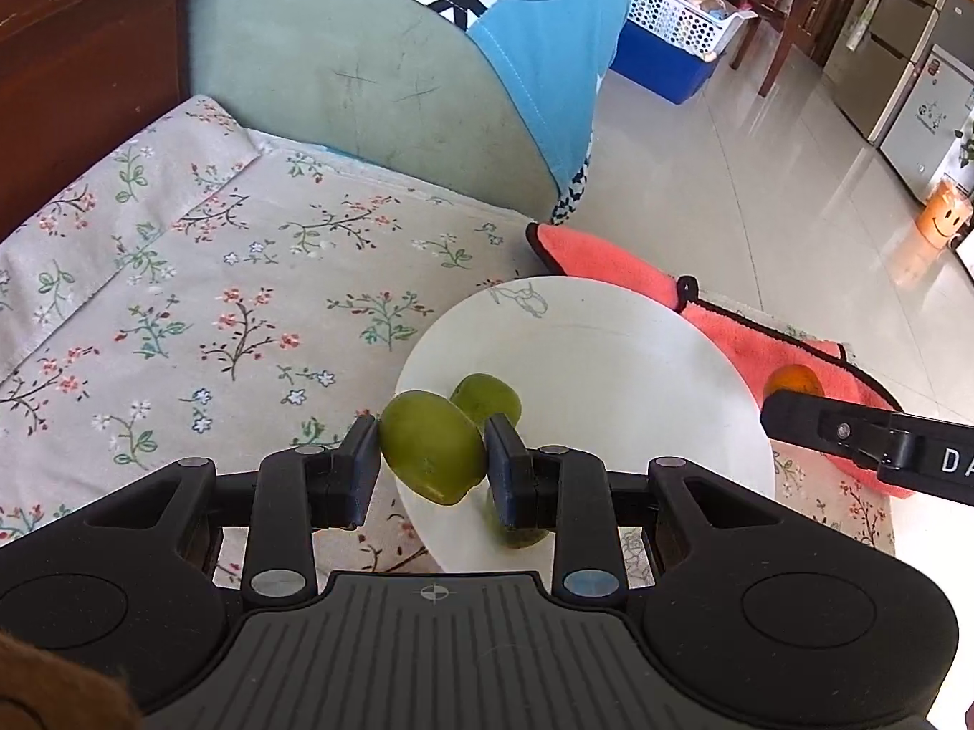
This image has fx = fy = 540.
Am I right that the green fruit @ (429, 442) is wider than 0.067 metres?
no
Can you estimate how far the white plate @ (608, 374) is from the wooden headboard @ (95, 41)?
around 0.368 metres
